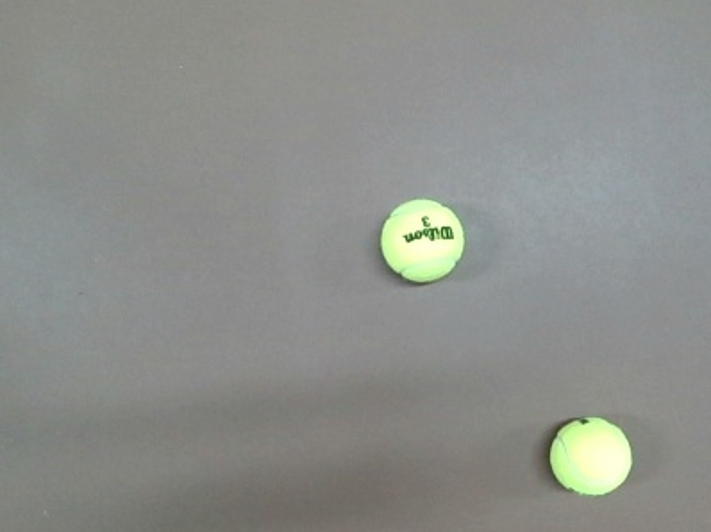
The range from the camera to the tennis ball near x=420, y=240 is 55.1 centimeters.
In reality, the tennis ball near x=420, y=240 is 6.7 centimeters wide.
